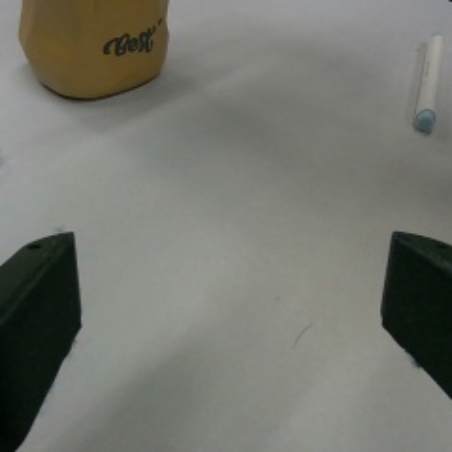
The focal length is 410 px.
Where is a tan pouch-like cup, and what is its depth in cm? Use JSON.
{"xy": [93, 42], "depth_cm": 20.6}
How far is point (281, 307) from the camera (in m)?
0.166
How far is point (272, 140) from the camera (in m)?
0.237
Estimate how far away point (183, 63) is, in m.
0.278
